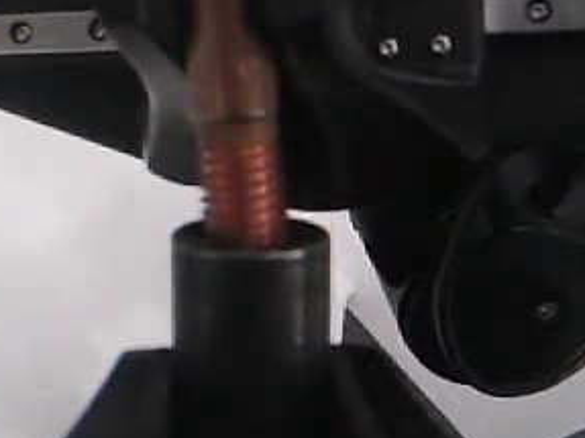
Input: Give an estimate of the distance between the short black cylindrical sleeve at (x=247, y=335) and the spot at pixel (x=70, y=13). Measure in cm. Number only.
Output: 8.4
Input: How far does the short black cylindrical sleeve at (x=247, y=335) lie from the point of view of this shot, in cm? Number only.
Output: 10.6
Input: The spot at pixel (x=229, y=176) — depth, in cm? Number only.
Output: 10.5
Input: What's nearer the camera in this picture, the spot at pixel (x=70, y=13) or the spot at pixel (x=151, y=227)?
Output: spot at pixel (x=70, y=13)
Input: Measure how far the spot at pixel (x=339, y=157) and the spot at pixel (x=280, y=392) are from each other. Measure in cm. Number only.
Output: 4.5
Input: Next: the spot at pixel (x=25, y=286) or the spot at pixel (x=339, y=157), which is closer to the camera?
Output: spot at pixel (x=339, y=157)
Input: How far away does the spot at pixel (x=280, y=392) sit from the point where this was shot, in cm? Number only.
Output: 10.7
